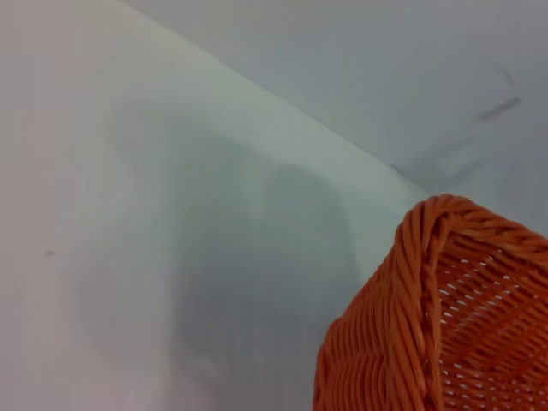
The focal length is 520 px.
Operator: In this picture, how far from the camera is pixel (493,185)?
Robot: 68.2cm
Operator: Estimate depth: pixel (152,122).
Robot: 35.7cm
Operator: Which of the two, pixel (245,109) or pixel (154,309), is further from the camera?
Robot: pixel (245,109)
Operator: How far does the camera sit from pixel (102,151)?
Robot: 31.3cm
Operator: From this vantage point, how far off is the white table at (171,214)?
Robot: 33.2cm
